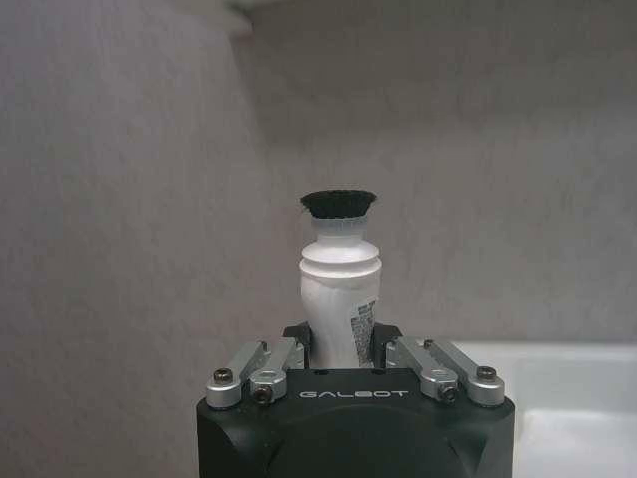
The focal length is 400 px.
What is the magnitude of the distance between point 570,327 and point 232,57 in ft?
1.566

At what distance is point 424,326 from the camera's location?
46.2cm

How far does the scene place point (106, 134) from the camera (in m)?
0.509

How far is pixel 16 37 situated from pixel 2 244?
0.944 feet

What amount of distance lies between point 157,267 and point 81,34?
30.3cm

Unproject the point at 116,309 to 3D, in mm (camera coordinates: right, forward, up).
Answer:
(-297, 577, -104)

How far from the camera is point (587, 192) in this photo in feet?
1.275

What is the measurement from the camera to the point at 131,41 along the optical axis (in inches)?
18.48

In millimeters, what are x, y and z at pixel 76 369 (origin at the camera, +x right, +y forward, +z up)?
(-389, 628, -210)

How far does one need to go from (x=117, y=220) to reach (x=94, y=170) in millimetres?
72

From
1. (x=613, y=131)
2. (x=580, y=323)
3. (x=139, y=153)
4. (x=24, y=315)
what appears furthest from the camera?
(x=24, y=315)

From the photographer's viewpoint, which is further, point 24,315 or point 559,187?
point 24,315

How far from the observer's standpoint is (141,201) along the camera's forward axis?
1.711 feet

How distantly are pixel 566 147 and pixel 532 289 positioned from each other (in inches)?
5.92

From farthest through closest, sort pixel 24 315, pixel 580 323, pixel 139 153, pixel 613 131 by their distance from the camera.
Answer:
pixel 24 315
pixel 139 153
pixel 580 323
pixel 613 131

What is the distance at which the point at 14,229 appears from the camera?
581mm

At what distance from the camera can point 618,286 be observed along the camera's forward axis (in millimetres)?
401

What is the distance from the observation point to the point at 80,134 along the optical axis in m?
0.518

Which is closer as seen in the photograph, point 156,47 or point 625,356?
point 625,356

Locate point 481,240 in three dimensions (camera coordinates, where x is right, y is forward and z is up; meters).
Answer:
(0.177, 0.425, -0.002)

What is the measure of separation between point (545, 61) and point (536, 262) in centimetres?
19.9

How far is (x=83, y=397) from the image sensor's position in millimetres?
643

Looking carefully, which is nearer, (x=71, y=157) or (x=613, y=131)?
(x=613, y=131)
